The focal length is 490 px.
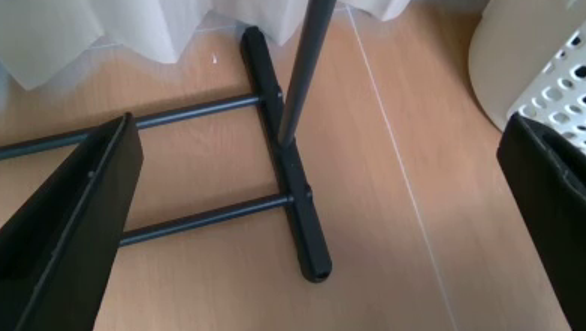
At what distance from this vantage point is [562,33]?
56.7 cm

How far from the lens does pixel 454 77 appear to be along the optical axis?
85.1 centimetres

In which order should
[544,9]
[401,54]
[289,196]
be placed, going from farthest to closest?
[401,54] → [289,196] → [544,9]

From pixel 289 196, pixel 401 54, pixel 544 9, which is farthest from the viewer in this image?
pixel 401 54

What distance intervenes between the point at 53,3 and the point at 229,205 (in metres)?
0.361

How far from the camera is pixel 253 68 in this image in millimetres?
793

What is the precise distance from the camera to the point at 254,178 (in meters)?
0.753

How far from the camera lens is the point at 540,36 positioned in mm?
613

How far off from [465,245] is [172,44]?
0.536 meters

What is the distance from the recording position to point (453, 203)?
77.6 centimetres

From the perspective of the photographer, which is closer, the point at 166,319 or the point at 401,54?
the point at 166,319

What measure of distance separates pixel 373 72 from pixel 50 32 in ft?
1.642

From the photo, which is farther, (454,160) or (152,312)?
(454,160)

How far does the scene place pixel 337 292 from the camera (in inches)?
28.05

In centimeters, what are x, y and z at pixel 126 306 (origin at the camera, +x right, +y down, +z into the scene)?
(-22.9, 19.3, 67.8)

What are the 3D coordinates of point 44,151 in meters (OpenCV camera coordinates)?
(-0.371, -0.021, 0.725)

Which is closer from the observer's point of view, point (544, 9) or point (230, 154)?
point (544, 9)

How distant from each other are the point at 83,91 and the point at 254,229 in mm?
350

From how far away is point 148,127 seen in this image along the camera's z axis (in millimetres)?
754

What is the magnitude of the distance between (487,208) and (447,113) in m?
0.169

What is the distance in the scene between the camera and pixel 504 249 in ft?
2.493

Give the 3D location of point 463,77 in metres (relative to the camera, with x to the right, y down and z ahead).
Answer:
(0.295, -0.153, 0.852)

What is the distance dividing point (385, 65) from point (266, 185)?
0.982ft
